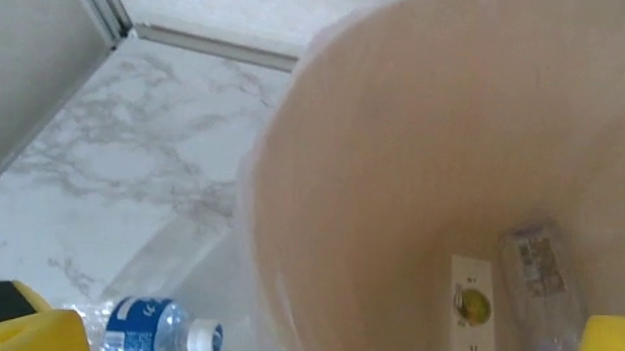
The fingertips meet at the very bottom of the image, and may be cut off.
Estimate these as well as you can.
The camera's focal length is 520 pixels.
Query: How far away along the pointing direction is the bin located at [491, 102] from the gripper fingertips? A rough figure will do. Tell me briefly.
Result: 25cm.
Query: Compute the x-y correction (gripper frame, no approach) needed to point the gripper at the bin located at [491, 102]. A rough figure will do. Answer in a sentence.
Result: It's 10cm right and 5cm down in the gripper's frame.
